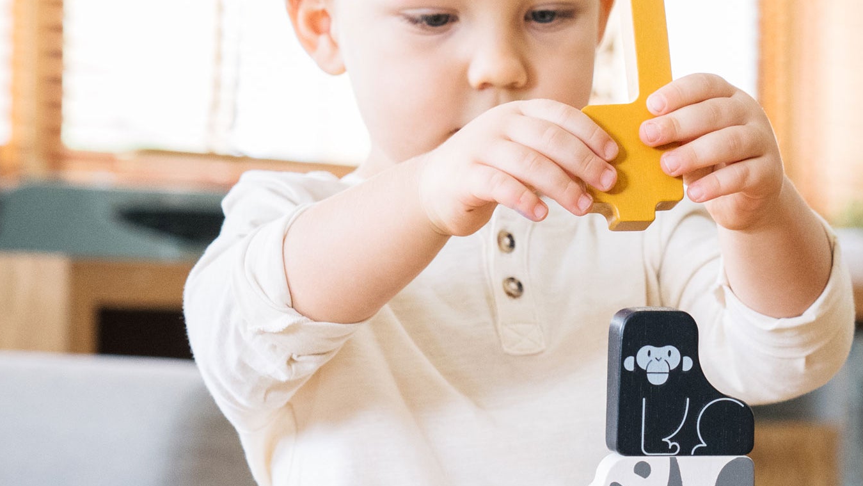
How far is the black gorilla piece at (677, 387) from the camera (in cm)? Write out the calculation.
Endpoints: (606, 414), (753, 414)
Actual span ≈ 5.7 cm
Span in the image = 753 − 606 = 147 px
Focal length ≈ 3740 px
Depth = focal length × actual span ÷ span in the image = 3740 × 5.7 ÷ 147 = 145.0 cm
